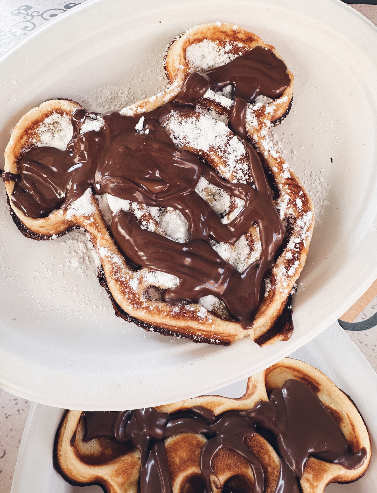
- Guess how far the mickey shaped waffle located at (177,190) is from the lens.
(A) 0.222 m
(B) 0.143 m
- A
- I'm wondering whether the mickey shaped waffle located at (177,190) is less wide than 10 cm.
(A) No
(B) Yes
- A
